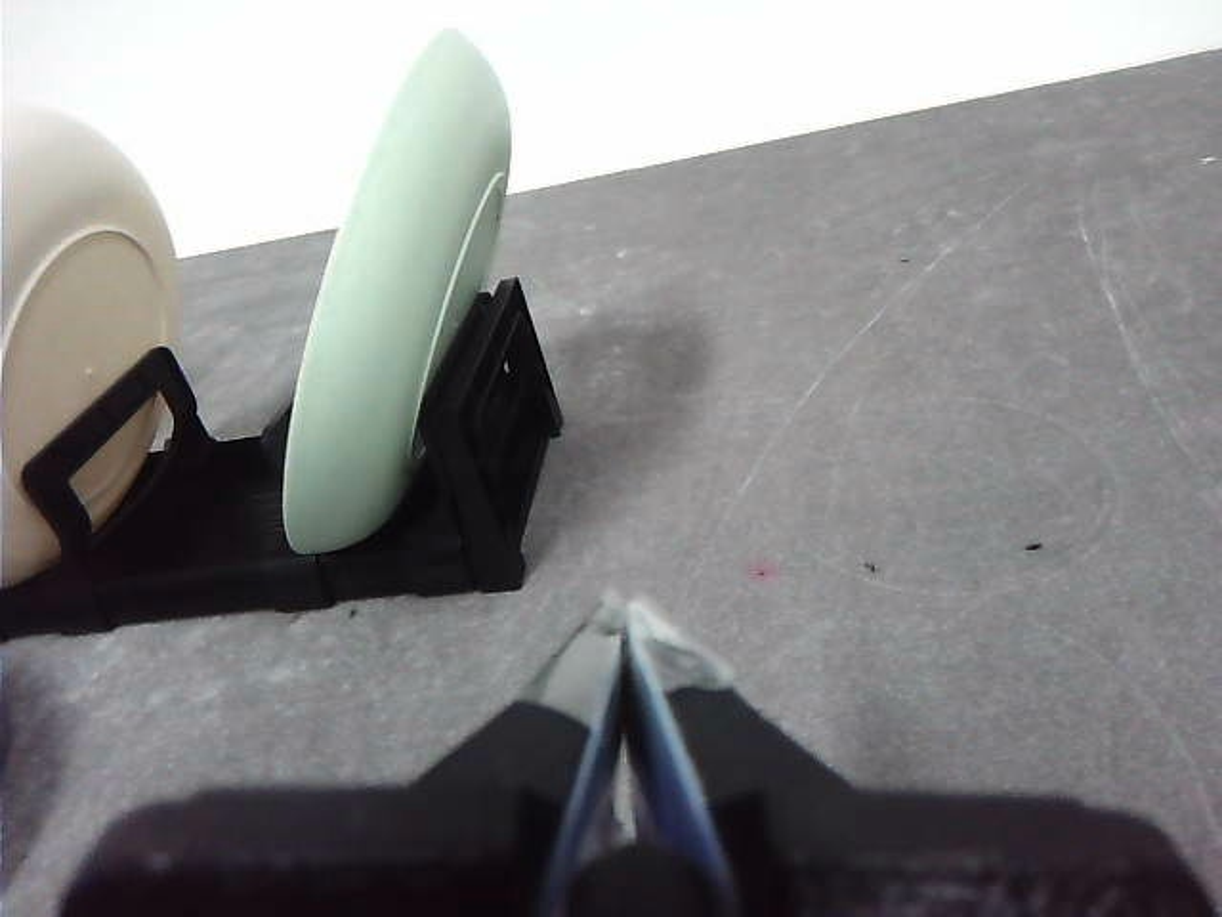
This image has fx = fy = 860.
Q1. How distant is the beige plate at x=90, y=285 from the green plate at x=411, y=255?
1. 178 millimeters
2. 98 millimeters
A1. 1

